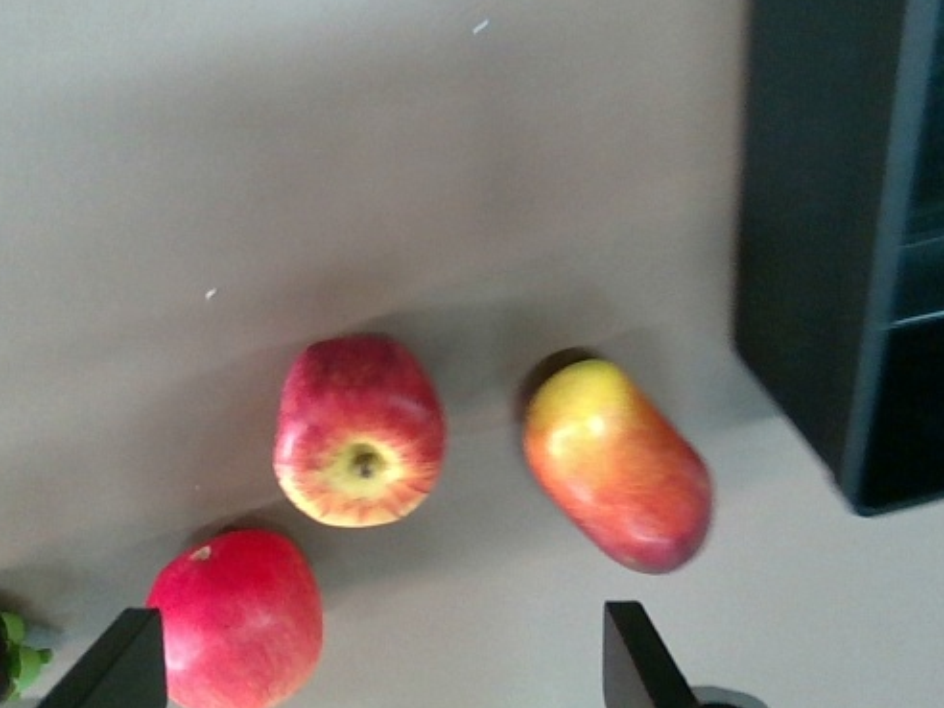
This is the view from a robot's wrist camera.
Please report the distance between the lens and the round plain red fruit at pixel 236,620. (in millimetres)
Approximately 300 mm.
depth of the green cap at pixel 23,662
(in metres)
Approximately 0.34 m.
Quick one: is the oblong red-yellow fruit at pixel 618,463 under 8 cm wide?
Yep.
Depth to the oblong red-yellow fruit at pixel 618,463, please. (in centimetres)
Approximately 30 cm.
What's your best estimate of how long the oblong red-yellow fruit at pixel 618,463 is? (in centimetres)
Approximately 10 cm.
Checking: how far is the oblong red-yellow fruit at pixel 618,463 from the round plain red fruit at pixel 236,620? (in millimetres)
Approximately 167 mm.
